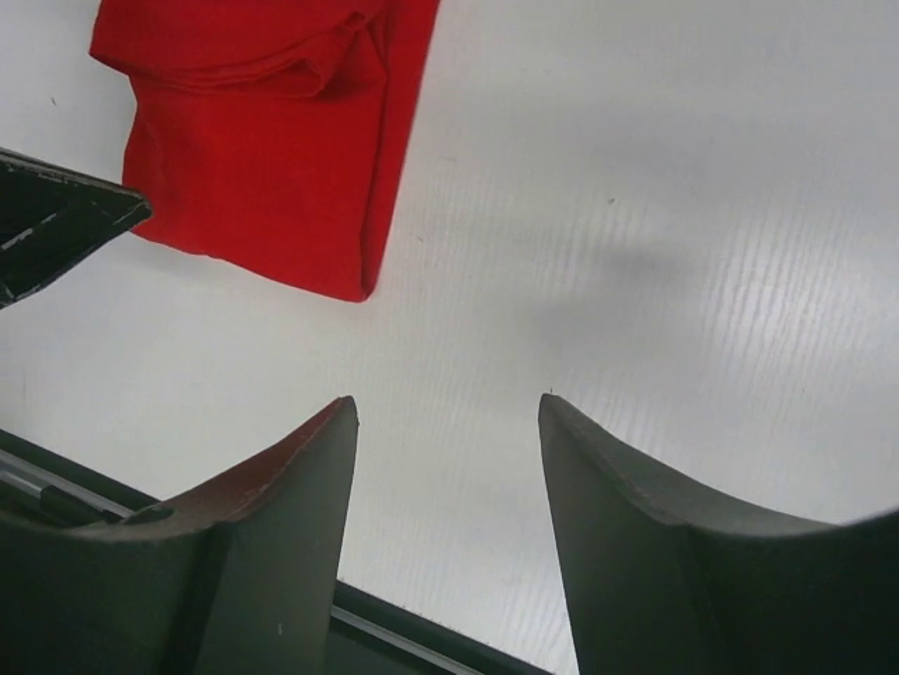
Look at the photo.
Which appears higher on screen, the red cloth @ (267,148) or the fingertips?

the red cloth @ (267,148)

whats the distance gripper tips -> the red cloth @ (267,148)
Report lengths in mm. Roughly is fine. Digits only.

222

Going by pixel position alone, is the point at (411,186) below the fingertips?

no

